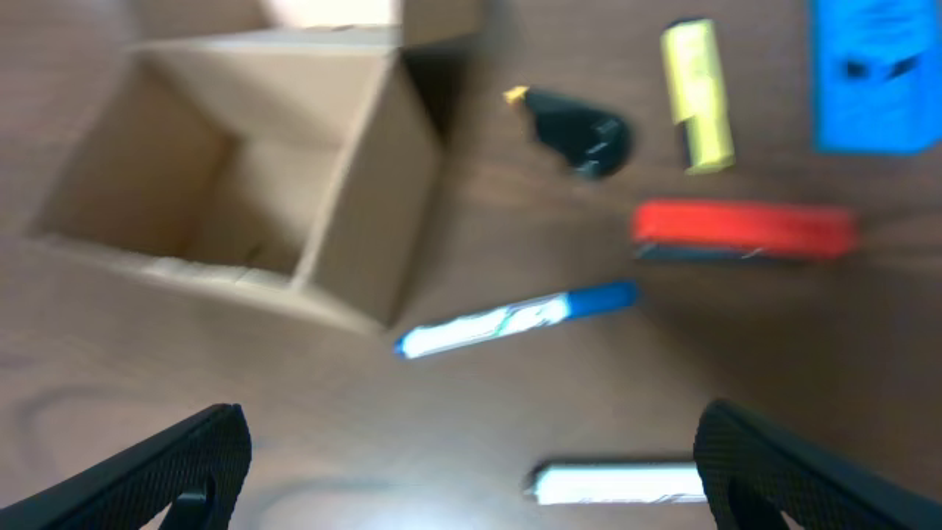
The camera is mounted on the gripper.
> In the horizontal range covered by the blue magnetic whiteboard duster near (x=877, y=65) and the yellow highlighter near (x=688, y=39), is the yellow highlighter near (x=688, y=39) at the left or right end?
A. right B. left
B
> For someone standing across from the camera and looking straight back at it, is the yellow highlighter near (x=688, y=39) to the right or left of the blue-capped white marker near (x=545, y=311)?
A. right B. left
B
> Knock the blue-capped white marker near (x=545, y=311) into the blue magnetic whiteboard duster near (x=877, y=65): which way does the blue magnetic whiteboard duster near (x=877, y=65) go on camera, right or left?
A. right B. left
A
